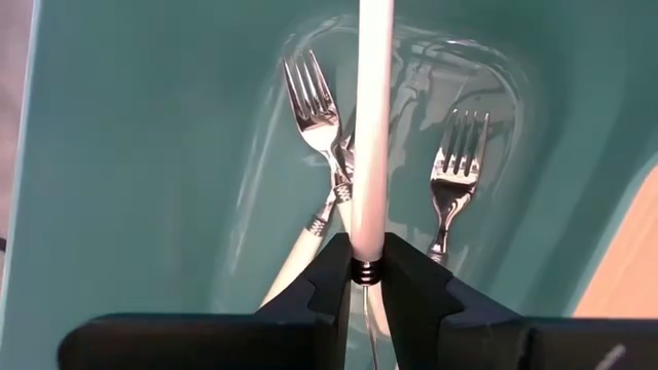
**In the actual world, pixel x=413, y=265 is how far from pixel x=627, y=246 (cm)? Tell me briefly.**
The distance separating pixel x=413, y=265 and pixel x=627, y=246 is roughly 15.4 centimeters.

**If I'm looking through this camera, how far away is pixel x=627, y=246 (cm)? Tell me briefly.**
The z-distance from the camera to pixel x=627, y=246 is 16.5 centimeters.

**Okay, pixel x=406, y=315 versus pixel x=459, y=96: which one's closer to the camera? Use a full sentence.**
Weighing pixel x=406, y=315 against pixel x=459, y=96 for camera distance, the nearer is pixel x=406, y=315.

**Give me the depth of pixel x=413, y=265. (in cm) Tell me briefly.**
The scene depth at pixel x=413, y=265 is 8.0 centimeters.

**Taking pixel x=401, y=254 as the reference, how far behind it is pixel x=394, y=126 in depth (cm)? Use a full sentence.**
The depth gap between pixel x=401, y=254 and the farther pixel x=394, y=126 is 10.3 centimeters.

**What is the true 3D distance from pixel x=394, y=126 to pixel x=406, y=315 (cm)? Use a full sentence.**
The direct distance between pixel x=394, y=126 and pixel x=406, y=315 works out to 13.2 centimeters.

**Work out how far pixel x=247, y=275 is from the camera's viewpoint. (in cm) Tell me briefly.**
The z-distance from the camera to pixel x=247, y=275 is 23.2 centimeters.

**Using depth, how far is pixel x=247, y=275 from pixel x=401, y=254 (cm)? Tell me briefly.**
distance from pixel x=247, y=275 to pixel x=401, y=254 is roughly 16.9 centimeters

